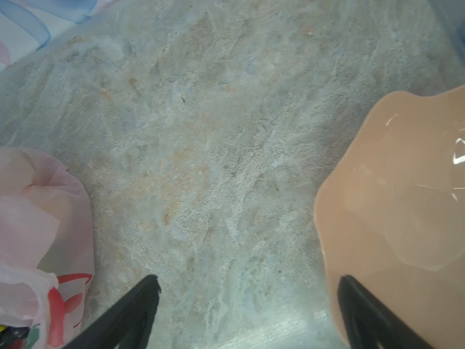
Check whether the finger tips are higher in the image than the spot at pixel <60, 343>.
yes
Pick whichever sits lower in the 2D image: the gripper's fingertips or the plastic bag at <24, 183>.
the gripper's fingertips
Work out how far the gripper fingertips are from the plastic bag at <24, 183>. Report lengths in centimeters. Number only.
28.0
